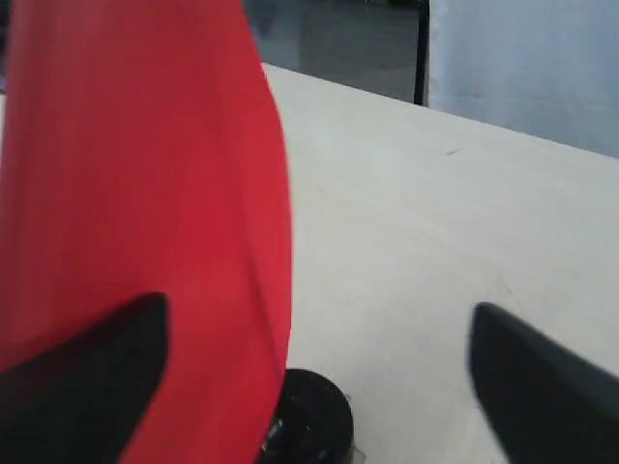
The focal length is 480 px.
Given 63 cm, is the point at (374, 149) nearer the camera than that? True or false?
True
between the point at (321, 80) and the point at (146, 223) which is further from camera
point at (321, 80)
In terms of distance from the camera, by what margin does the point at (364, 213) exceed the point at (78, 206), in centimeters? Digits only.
30.3
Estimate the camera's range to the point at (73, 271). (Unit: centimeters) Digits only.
9.6
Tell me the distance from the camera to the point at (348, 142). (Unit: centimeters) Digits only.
50.2
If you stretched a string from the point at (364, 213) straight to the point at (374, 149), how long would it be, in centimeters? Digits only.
11.2
